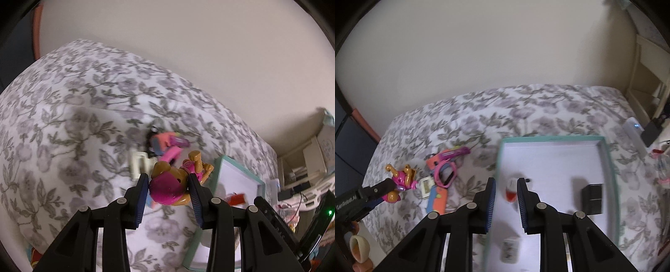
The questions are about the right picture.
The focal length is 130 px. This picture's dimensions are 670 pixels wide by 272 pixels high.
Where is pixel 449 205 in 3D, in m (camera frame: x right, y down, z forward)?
(-0.123, 0.130, 0.247)

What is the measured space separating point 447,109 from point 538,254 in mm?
530

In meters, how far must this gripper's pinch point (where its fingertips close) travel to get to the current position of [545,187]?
0.13

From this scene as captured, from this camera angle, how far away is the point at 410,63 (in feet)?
1.22

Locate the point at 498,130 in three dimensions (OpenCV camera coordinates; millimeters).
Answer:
(-16, -45, 334)

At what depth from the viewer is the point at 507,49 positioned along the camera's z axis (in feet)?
1.12

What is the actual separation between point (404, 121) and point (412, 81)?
229mm

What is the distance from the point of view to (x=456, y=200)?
0.825ft

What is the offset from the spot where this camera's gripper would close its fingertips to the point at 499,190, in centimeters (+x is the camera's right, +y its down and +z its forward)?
(-1.2, 4.8, 11.5)

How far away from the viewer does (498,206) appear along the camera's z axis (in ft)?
0.74

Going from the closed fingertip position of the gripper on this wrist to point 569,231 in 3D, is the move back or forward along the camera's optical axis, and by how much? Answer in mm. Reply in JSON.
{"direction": "back", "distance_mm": 69}

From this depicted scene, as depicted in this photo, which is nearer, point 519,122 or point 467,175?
point 467,175

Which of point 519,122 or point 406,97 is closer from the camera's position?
point 519,122

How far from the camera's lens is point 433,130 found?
0.41 meters

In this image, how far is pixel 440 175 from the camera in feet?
0.93

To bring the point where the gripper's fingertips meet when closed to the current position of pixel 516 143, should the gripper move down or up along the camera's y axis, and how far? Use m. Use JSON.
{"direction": "up", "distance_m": 0.046}

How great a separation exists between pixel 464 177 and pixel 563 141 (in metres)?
0.24

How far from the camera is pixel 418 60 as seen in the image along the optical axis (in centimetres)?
36.9

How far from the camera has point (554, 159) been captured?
0.831ft

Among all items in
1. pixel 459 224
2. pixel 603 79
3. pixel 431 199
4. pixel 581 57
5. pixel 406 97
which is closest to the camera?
pixel 459 224

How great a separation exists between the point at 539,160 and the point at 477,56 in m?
0.41

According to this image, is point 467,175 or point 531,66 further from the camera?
point 531,66

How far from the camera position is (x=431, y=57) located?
1.206ft

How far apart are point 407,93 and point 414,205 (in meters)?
0.60

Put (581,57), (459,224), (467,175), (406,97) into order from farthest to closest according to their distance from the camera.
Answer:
(406,97), (581,57), (467,175), (459,224)

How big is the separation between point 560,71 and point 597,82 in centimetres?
16.8

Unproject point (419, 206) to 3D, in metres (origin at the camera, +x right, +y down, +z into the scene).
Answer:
(-0.223, 0.154, 0.257)
